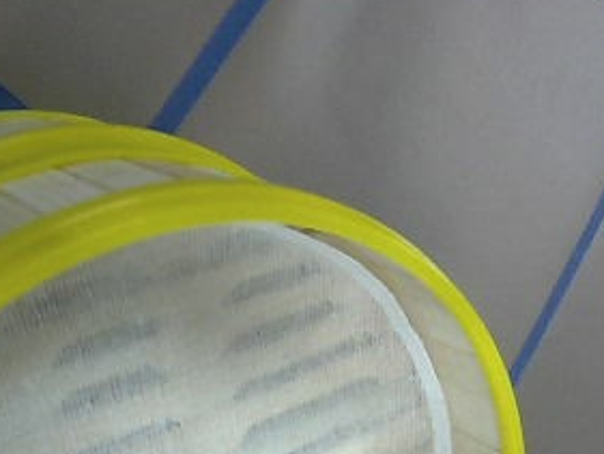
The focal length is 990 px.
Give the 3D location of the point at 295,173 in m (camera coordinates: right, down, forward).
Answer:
(-0.003, -0.021, 0.395)

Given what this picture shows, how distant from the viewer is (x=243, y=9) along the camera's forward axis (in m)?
0.369

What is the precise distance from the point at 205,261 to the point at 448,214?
0.229 meters

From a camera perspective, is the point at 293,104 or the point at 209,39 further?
the point at 293,104

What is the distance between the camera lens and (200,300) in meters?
0.249

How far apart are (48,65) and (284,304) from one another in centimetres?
12.2

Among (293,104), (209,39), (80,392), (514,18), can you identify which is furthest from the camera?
(514,18)

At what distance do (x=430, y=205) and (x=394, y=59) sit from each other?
0.221 ft

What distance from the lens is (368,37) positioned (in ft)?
1.345

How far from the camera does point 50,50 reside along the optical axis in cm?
32.2

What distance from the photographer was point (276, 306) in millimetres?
261

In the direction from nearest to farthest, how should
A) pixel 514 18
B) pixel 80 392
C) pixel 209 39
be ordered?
pixel 80 392 → pixel 209 39 → pixel 514 18

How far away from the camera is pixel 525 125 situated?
48.1 cm

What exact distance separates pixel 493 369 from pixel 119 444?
0.348ft

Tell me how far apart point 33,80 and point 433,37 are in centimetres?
18.4

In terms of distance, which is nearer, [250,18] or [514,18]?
[250,18]

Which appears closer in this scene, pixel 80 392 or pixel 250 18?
pixel 80 392

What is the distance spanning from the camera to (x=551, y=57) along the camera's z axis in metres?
0.485

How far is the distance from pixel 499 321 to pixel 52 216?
1.071 feet

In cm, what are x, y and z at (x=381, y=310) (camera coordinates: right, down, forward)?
(2.2, 2.3, 27.6)

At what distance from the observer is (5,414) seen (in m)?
0.227

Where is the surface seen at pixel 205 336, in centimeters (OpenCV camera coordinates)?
(-2.5, 2.8, 25.5)

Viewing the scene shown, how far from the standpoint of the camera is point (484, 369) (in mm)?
280
